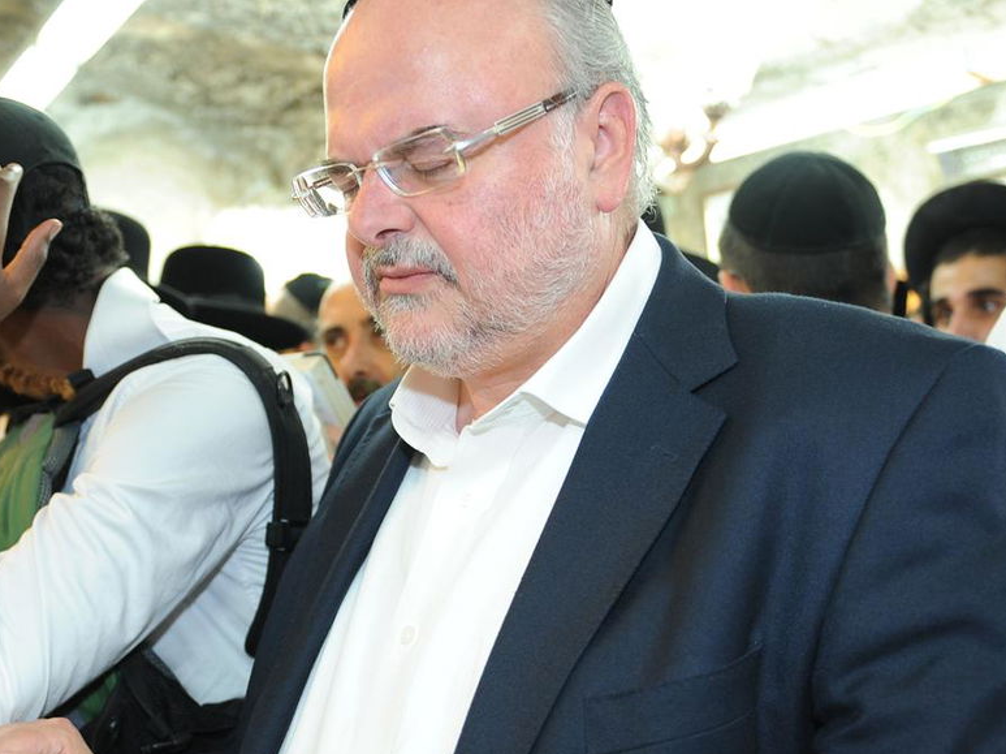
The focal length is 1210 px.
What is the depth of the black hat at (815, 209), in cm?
117.5
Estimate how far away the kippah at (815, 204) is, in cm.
117.5
